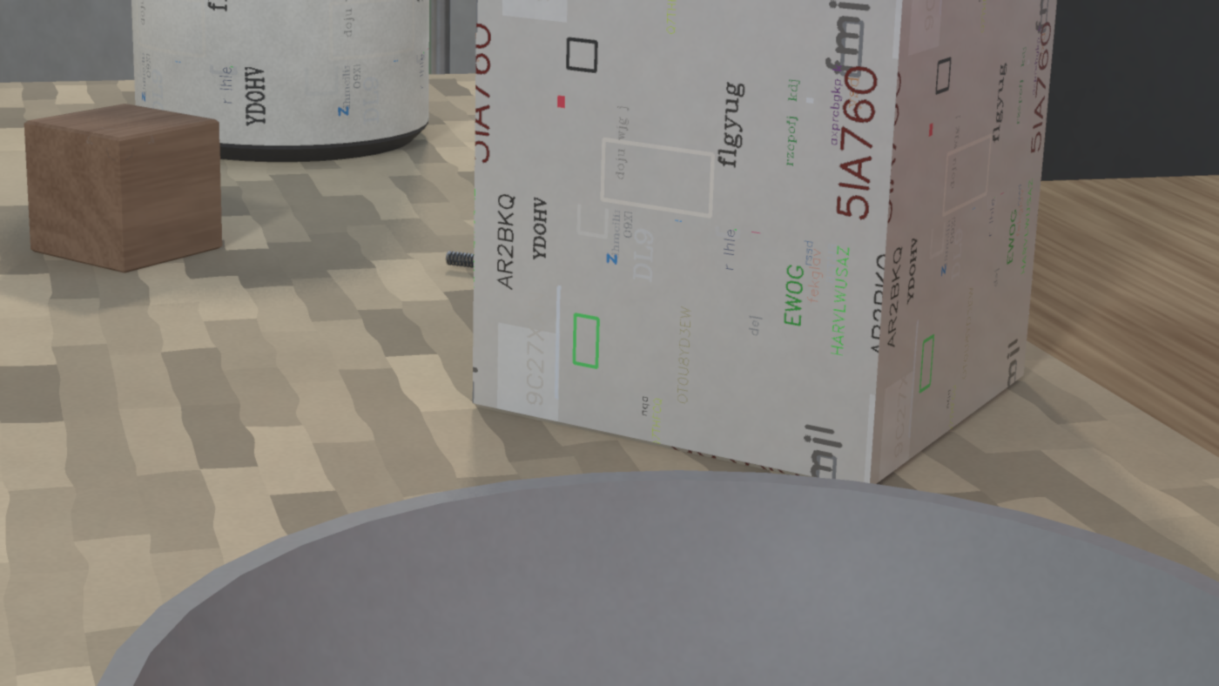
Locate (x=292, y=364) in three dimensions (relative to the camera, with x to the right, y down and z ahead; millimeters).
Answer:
(-53, 4, 351)

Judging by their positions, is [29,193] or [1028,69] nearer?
[1028,69]

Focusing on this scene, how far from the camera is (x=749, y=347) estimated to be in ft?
0.996

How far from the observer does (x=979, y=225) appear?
1.055ft

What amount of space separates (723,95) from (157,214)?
0.503 ft

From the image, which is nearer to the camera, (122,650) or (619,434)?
(122,650)

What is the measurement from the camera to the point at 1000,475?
1.011ft

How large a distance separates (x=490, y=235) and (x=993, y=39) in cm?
8.1

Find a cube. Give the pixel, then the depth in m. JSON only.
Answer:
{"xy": [124, 186], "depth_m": 0.399}

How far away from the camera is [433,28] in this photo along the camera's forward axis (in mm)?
1734

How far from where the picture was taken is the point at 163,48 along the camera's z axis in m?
0.504

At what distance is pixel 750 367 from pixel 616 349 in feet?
0.074

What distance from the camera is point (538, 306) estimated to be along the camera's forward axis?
320 millimetres

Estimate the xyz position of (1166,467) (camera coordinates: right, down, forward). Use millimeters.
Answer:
(84, 19, 314)

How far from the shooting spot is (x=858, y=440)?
29.8 cm

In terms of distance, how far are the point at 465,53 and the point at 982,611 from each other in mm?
3097

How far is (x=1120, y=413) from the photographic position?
338 millimetres

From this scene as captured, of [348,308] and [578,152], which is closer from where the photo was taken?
[578,152]
